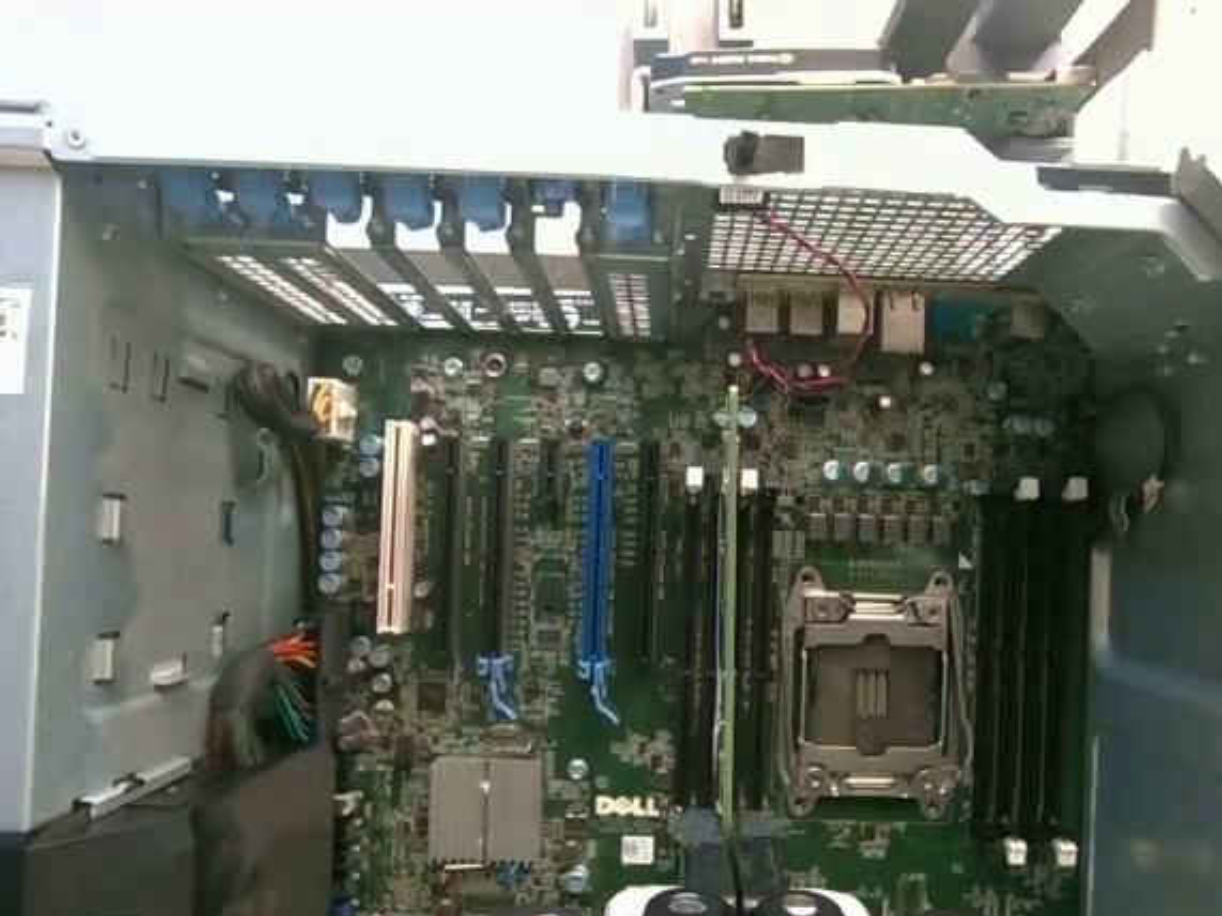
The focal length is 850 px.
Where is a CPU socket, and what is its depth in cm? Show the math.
Location: (872, 715)
Edges: (872, 796), (875, 593)
Span in pixels = sqrt((875 - 872)^2 + (796 - 593)^2) = 203 px
True span ≈ 8.4 cm
Depth = focal length * true span / span in pixels = 850 * 8.4 / 203 = 35.2 cm
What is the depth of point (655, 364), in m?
0.36
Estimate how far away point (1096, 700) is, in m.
0.35
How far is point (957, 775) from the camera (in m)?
0.35
